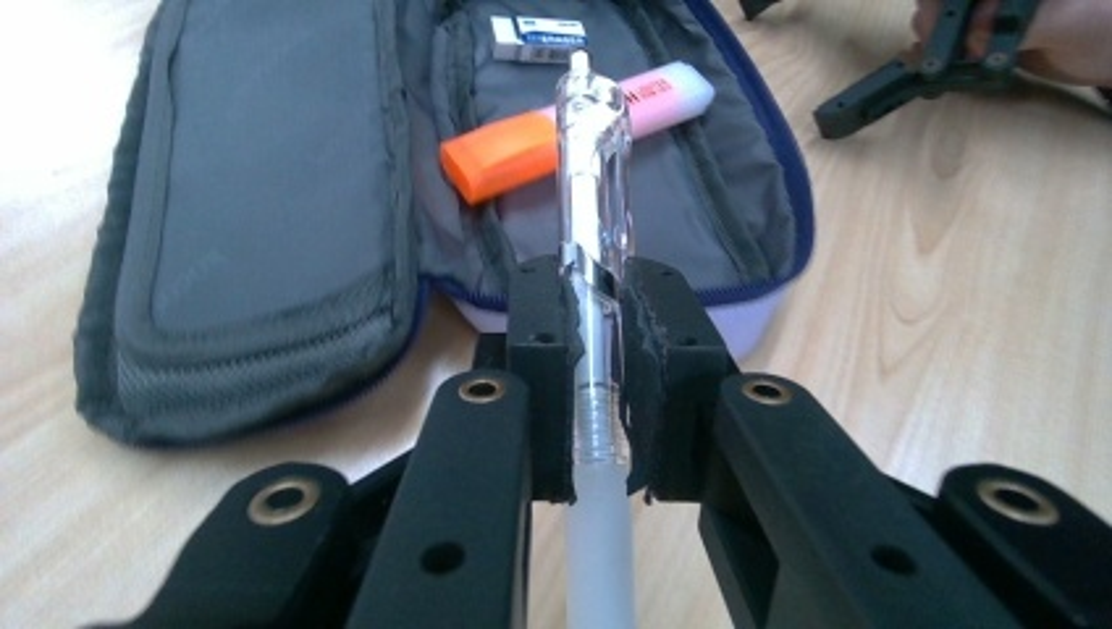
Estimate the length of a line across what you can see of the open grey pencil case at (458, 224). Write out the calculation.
Actual size ≈ 23.5 cm
Endpoints: (100, 224), (814, 224)
Size in the image = 814 - 100 = 714 px
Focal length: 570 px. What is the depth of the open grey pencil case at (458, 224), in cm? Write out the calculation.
Distance = focal length · actual size / size in the image = 570 · 23.5 / 714 = 18.8 cm
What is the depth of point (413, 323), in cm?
15.7
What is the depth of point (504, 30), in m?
0.248
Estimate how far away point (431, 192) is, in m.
0.194
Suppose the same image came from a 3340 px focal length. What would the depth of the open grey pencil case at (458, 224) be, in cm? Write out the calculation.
Distance = focal length · actual size / size in the image = 3340 · 23.5 / 714 = 109.9 cm
